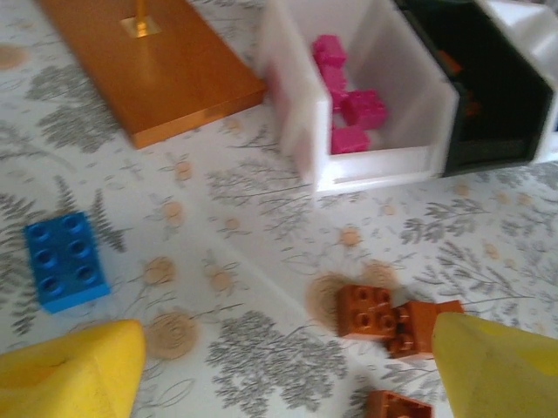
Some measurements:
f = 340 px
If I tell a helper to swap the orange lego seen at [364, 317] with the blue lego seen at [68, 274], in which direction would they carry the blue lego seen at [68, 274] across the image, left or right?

right

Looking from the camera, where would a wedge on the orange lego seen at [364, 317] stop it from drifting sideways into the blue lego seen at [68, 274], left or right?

left

